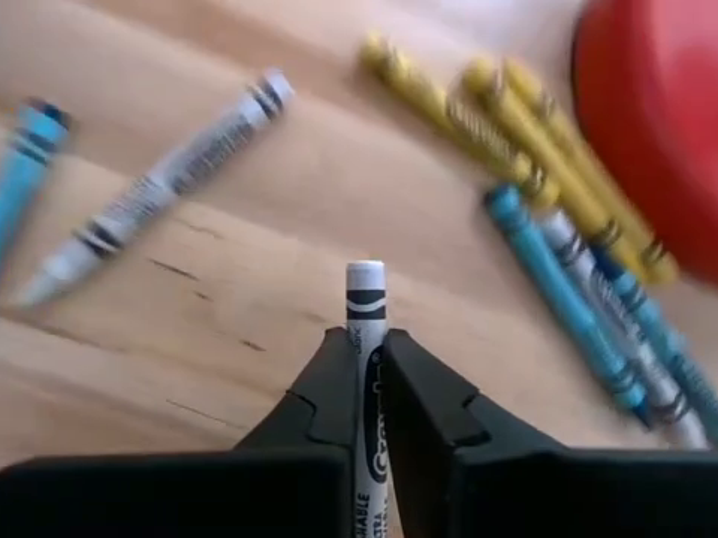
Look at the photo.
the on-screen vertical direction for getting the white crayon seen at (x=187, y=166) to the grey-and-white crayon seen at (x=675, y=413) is down
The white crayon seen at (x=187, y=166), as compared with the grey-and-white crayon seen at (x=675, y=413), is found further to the left in the image.
